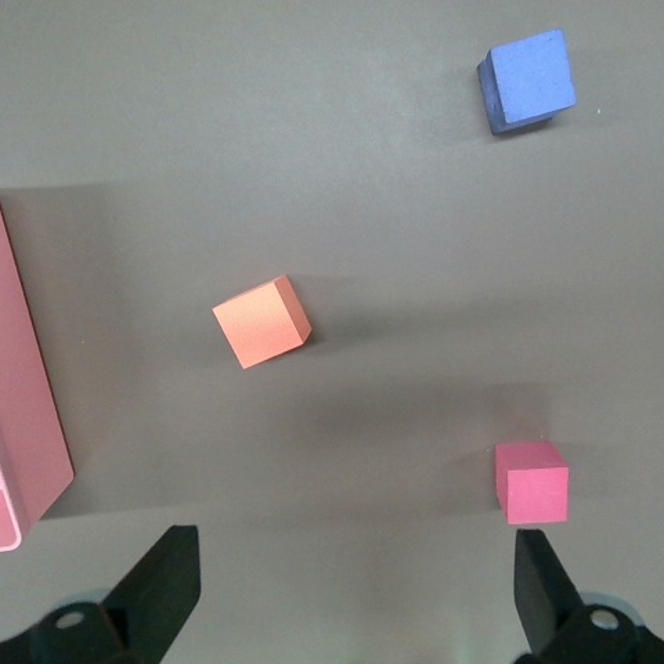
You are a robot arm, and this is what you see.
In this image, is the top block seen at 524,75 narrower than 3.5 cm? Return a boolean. false
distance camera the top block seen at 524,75 0.421 m
